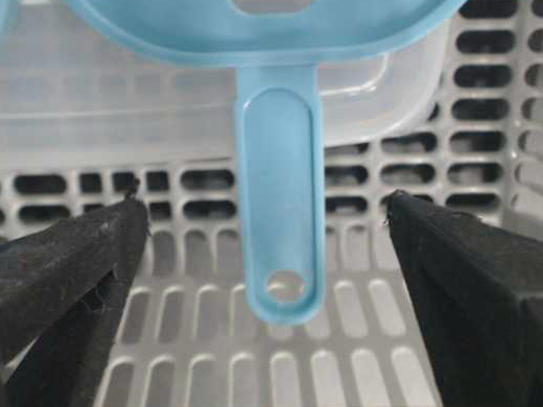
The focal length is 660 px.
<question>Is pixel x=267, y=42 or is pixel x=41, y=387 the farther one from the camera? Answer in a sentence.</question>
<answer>In terms of distance to the camera, between pixel x=267, y=42 and pixel x=41, y=387 the larger belongs to pixel x=267, y=42.</answer>
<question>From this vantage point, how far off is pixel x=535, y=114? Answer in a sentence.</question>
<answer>The camera is separated from pixel x=535, y=114 by 10.8 inches.</answer>
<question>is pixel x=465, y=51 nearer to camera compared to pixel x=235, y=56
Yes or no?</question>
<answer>no</answer>
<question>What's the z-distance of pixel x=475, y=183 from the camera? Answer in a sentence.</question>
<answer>In camera coordinates, pixel x=475, y=183 has a depth of 11.3 inches.</answer>
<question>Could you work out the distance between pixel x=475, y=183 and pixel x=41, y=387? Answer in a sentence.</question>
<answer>The distance from pixel x=475, y=183 to pixel x=41, y=387 is 8.4 inches.</answer>
